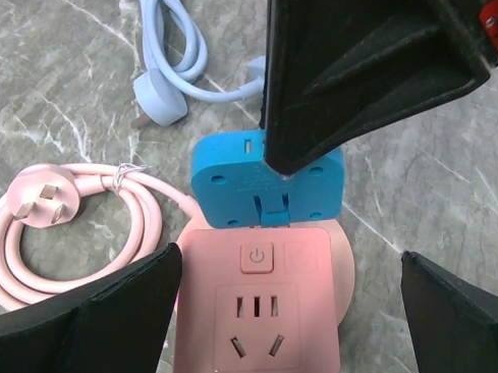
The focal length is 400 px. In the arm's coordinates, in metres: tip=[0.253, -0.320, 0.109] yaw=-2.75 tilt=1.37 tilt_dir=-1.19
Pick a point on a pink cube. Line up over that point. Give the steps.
Pink cube: pixel (307, 342)
Going straight down, the gripper lands at: (289, 264)
Gap right in the picture ~ 0.007 m
Gap up in the picture ~ -0.029 m
Picture right, in the arm's axes = (cos(yaw), sin(yaw)) = (cos(-2.75), sin(-2.75)) = (-0.924, -0.382)
Picture up, in the arm's axes = (-sin(yaw), cos(yaw)) = (0.382, -0.924)
Move = gap right * picture right + gap up * picture up = 0.007 * (-0.924, -0.382) + (-0.029) * (0.382, -0.924) = (-0.018, 0.024) m
Target = tip + move = (0.253, -0.320) + (-0.018, 0.024) = (0.235, -0.296) m
Length of the move = sqrt((-0.018)**2 + 0.024**2) = 0.030 m
Lined up before moving (within 0.02 m)? 0.030 >= 0.02, so no
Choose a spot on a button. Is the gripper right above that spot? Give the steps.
Button: pixel (257, 256)
Going straight down, the gripper lands at: (289, 264)
Gap right in the picture ~ -0.012 m
Gap up in the picture ~ 0.002 m
Picture right, in the arm's axes = (cos(yaw), sin(yaw)) = (cos(-2.75), sin(-2.75)) = (-0.924, -0.382)
Picture up, in the arm's axes = (-sin(yaw), cos(yaw)) = (0.382, -0.924)
Move = gap right * picture right + gap up * picture up = -0.012 * (-0.924, -0.382) + 0.002 * (0.382, -0.924) = (0.012, 0.003) m
Target = tip + move = (0.253, -0.320) + (0.012, 0.003) = (0.265, -0.317) m
Length of the move = sqrt(0.012**2 + 0.003**2) = 0.012 m
Lined up (within 0.02 m)? 0.012 < 0.02, so yes
